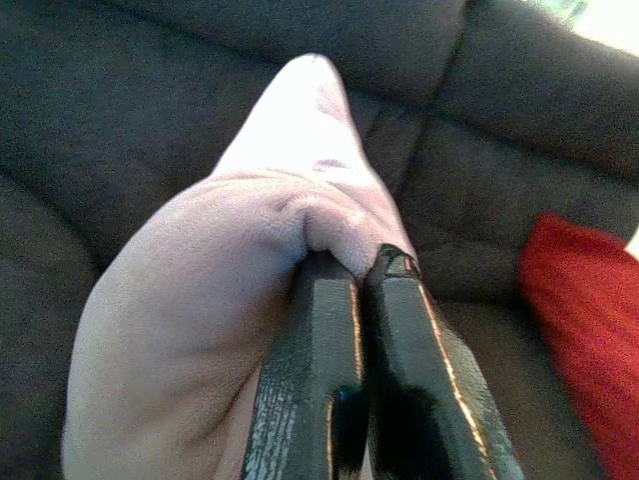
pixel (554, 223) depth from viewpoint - 82.3 cm
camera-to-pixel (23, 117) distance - 43.2 cm
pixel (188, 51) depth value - 48.2 cm
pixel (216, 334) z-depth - 9.0 cm
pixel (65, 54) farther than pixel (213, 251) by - 34.7 cm
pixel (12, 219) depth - 41.8 cm
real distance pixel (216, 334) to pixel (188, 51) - 48.4 cm
